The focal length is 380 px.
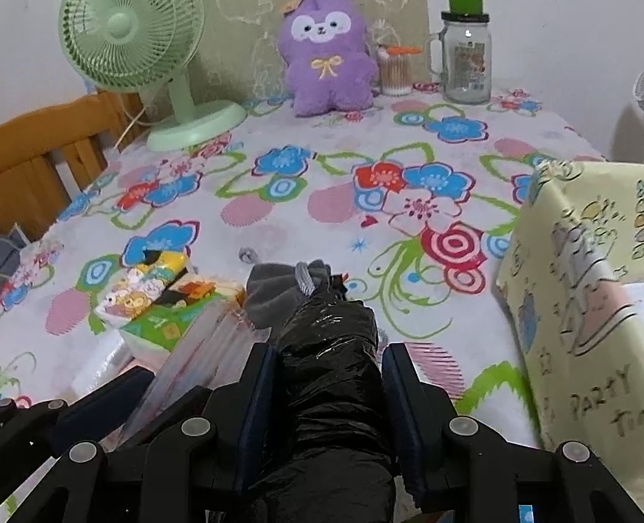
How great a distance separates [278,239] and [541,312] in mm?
215

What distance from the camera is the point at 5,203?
0.77 metres

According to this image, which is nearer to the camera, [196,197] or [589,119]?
[196,197]

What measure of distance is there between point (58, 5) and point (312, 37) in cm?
55.7

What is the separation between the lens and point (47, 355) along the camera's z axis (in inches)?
9.79

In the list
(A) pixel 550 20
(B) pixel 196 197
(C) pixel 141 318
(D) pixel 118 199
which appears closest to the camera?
(C) pixel 141 318

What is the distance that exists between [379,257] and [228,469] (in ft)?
0.73

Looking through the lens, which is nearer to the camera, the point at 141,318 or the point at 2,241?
the point at 141,318

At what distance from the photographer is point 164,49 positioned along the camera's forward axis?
410 mm

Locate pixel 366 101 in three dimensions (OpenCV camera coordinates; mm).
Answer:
(65, -237, 525)

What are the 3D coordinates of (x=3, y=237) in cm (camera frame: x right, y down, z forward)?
(-87.3, -6.4, 76.7)

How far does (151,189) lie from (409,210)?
318mm

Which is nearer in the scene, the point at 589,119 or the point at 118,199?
the point at 118,199

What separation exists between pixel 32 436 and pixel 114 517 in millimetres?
71

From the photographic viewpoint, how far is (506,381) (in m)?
0.18

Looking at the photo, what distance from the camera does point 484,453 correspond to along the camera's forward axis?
0.07 metres

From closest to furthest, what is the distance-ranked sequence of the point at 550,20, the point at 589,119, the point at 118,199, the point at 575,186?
the point at 575,186 < the point at 118,199 < the point at 550,20 < the point at 589,119

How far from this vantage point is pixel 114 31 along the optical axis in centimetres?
36.6

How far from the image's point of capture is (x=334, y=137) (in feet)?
1.52

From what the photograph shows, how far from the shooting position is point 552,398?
0.14 meters

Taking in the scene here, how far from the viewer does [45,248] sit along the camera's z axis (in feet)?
1.25

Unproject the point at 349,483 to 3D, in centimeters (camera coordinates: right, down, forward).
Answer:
(0.6, 5.4, 8.0)

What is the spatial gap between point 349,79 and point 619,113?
62.6 cm
